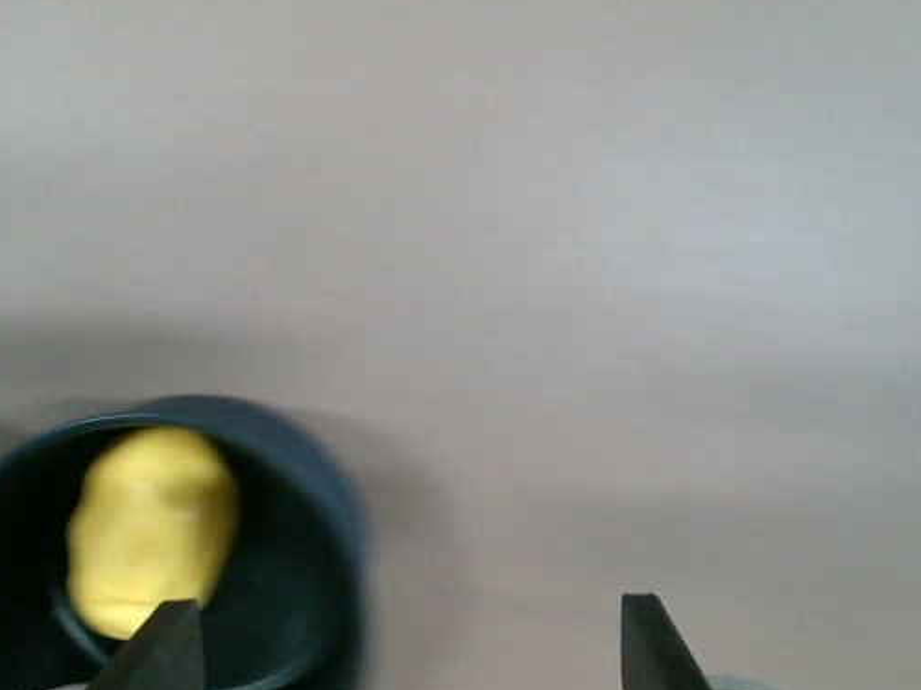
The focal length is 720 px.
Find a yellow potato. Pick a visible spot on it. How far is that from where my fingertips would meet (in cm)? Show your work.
Where the fingertips would meet: pixel (411, 607), depth: about 16.4 cm
Yellow potato: pixel (152, 528), depth: about 28.6 cm
Forward = object depth - fingertip depth = 28.6 - 16.4 = 12.2 cm
Right of the fingertips: about -11.3 cm
Down from the fingertips: about 1.3 cm
Straight-line distance = sqrt(forward^2 + right^2 + down^2) = sqrt(12.2^2 + (-11.3)^2 + 1.3^2) = 16.7 cm
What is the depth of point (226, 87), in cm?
32.8
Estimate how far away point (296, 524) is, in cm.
33.1
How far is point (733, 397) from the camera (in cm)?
35.4
